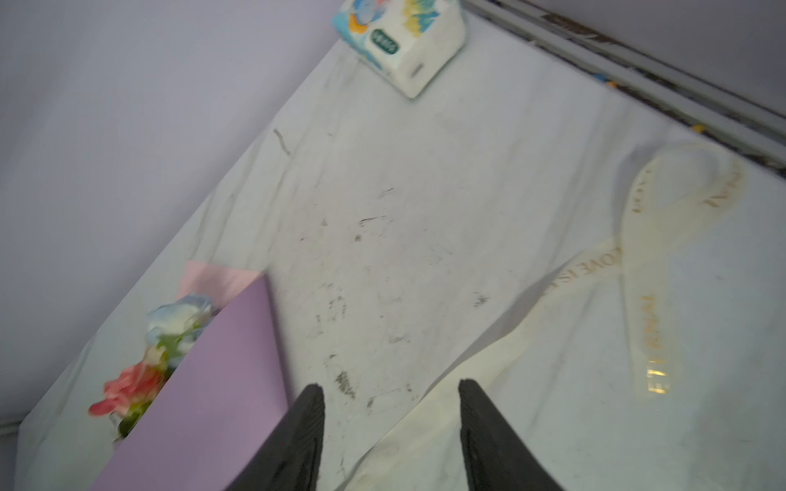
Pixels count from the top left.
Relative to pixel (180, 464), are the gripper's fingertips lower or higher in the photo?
Higher.
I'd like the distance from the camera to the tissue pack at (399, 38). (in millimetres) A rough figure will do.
Roughly 275 mm.
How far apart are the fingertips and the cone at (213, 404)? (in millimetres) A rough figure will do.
Roughly 269 mm.
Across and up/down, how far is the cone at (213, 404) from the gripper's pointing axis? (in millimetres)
171 mm to the left, 173 mm down.
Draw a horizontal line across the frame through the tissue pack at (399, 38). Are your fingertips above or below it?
Below.
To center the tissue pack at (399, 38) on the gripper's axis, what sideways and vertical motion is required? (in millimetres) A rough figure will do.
16 mm to the right, 130 mm up.
